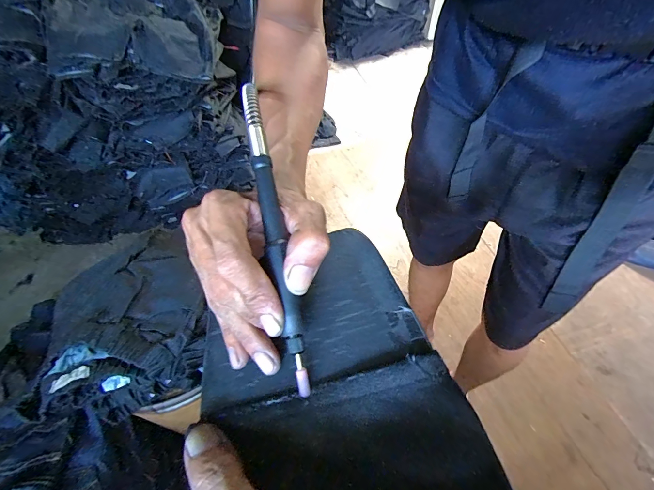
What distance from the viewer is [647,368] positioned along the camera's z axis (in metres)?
0.99

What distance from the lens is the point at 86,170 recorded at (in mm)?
1132

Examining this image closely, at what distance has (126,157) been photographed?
1.03 m

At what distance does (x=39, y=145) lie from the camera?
1.02m

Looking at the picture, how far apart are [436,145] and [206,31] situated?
3.088 feet

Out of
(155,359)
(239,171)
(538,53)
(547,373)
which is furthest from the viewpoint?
(239,171)

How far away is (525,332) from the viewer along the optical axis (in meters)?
0.55

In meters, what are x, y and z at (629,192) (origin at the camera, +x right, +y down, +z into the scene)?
(0.335, -0.058, 0.352)

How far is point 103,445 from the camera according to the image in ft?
2.07

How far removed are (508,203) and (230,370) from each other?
1.368ft

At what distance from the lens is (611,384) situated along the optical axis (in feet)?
3.13

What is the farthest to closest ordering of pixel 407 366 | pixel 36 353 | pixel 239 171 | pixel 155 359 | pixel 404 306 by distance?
1. pixel 239 171
2. pixel 36 353
3. pixel 155 359
4. pixel 404 306
5. pixel 407 366

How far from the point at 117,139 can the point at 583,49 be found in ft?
3.91

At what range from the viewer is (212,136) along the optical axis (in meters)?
1.09

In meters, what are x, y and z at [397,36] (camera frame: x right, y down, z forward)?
(0.528, -1.556, 2.360)

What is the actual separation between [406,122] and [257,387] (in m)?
2.70

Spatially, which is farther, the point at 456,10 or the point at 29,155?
the point at 29,155

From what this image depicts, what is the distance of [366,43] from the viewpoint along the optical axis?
7.439ft

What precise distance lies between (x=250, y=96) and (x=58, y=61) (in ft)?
3.39

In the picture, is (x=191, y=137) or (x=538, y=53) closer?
(x=538, y=53)

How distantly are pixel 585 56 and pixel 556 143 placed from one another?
93 mm

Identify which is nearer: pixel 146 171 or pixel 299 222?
pixel 299 222

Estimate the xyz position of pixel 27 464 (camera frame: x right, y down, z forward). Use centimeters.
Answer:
(-54.8, 40.1, 58.1)
